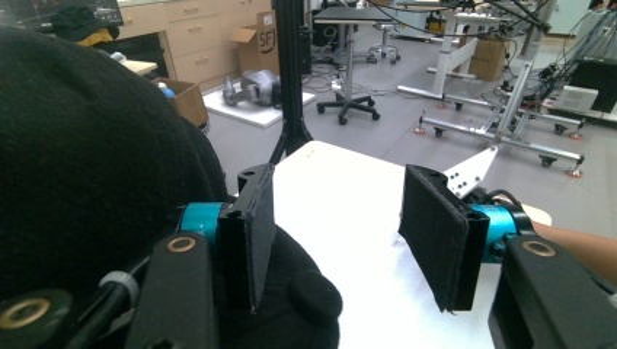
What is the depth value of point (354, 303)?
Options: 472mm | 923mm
472mm
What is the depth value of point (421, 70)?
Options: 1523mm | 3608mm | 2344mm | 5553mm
3608mm
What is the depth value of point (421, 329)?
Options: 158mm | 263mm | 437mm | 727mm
437mm
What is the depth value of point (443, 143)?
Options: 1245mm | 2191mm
2191mm
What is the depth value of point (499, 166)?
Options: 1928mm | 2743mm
1928mm
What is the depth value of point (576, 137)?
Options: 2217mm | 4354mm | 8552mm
2217mm
